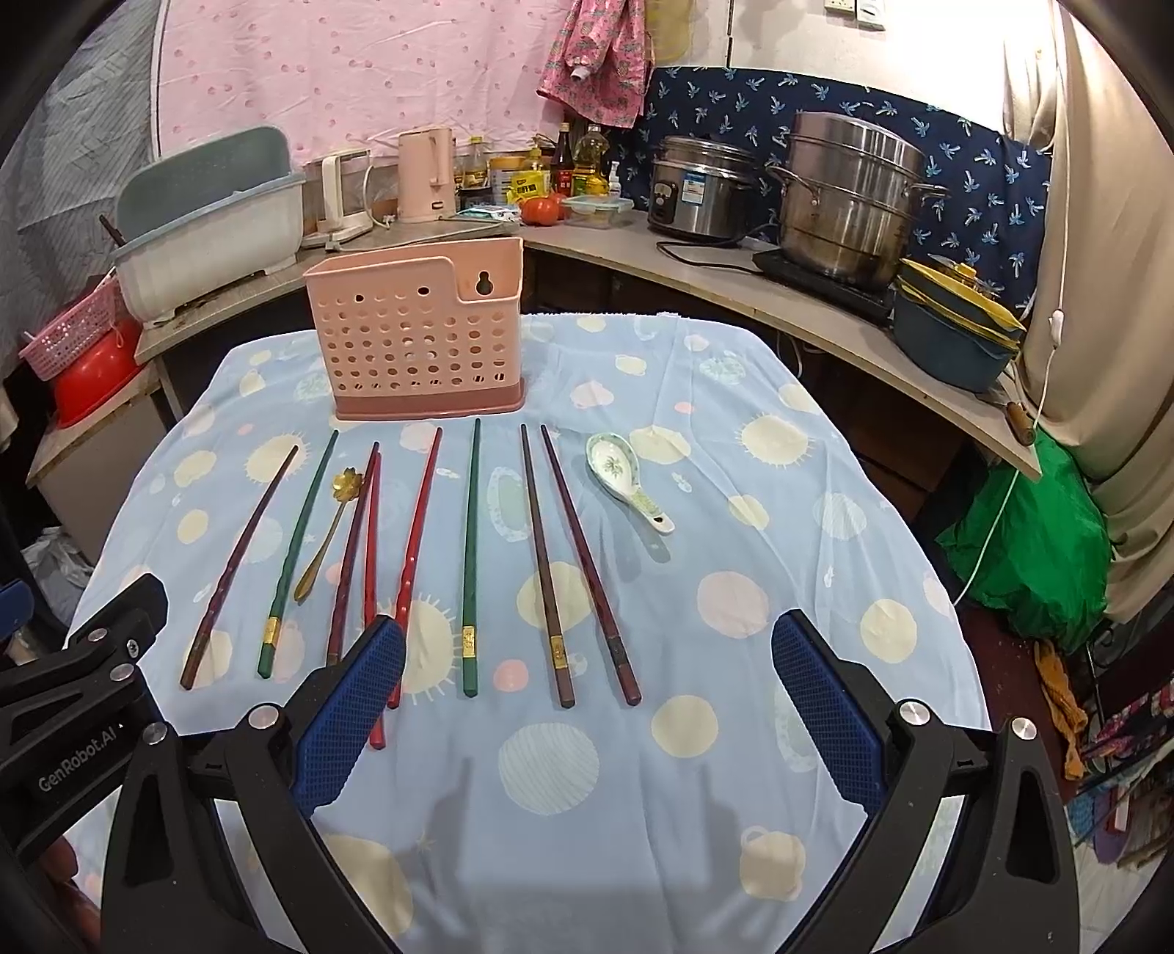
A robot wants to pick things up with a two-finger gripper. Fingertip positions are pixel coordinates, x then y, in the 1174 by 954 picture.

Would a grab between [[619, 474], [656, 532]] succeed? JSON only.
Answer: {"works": false, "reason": "finger_hits_object"}

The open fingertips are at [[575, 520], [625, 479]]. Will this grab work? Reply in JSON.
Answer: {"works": false, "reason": "misses"}

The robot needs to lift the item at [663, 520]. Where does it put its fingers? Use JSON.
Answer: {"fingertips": [[624, 546], [668, 499]]}

